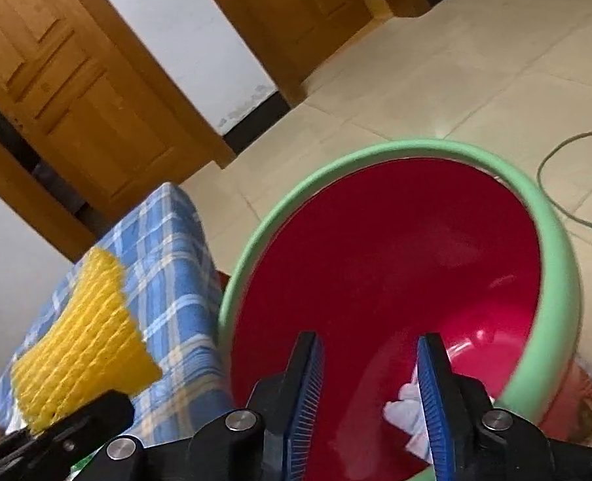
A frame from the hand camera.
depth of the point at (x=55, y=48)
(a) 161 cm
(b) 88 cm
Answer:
(a)
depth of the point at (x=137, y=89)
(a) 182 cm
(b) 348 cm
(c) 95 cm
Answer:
(a)
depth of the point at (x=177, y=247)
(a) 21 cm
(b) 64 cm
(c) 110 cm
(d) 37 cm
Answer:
(d)
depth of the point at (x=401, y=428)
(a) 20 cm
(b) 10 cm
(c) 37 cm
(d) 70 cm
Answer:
(c)
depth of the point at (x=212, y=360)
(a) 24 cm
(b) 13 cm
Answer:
(a)
